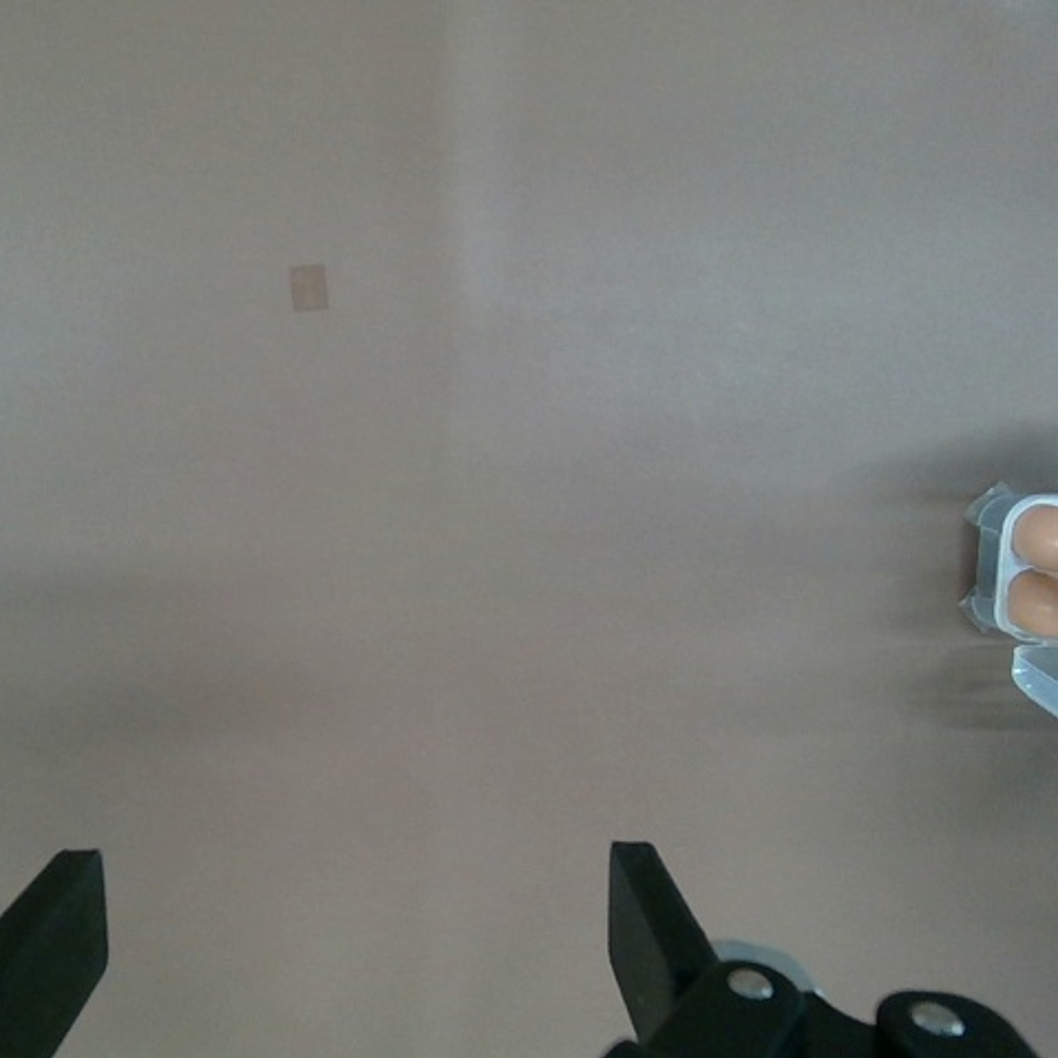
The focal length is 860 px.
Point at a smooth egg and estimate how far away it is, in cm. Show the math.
Pixel: (1043, 606)
Edges: (1038, 636), (1053, 578)
Span in pixels = sqrt((1053 - 1038)**2 + (636 - 578)**2) = 60 px
Physical span ~ 4.0 cm
Depth = focal length * physical span / span in pixels = 860 * 4.0 / 60 = 57.3 cm
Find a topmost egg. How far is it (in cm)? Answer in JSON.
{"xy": [1054, 540], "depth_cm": 56.1}
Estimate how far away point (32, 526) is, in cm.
58.2
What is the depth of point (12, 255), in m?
0.557
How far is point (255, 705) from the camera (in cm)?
60.5
